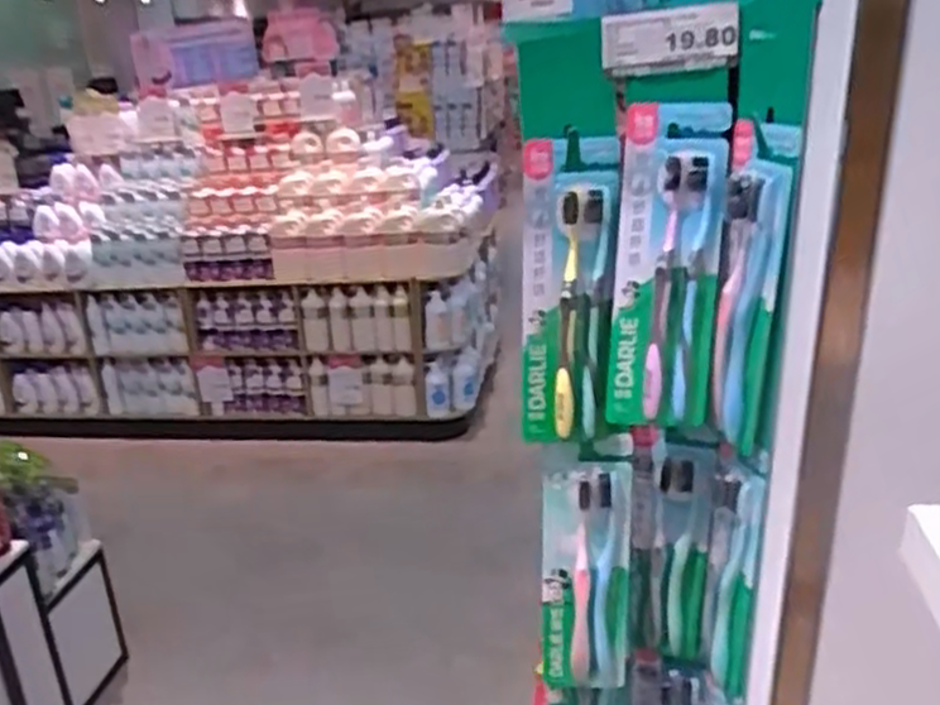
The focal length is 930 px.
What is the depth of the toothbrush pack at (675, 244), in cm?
68.1
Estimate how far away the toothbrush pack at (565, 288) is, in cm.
71.0
